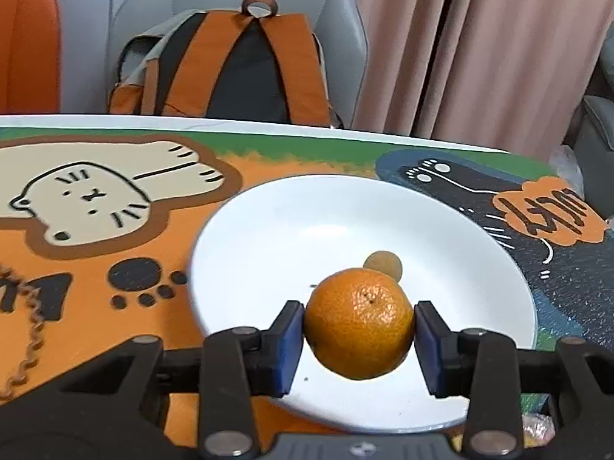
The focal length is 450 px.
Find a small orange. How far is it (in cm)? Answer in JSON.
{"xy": [357, 315], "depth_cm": 12.7}
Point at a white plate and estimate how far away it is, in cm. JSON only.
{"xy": [282, 235], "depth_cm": 30.2}
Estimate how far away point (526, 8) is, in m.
1.564
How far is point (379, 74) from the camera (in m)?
1.617
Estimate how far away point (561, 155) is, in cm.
200.5
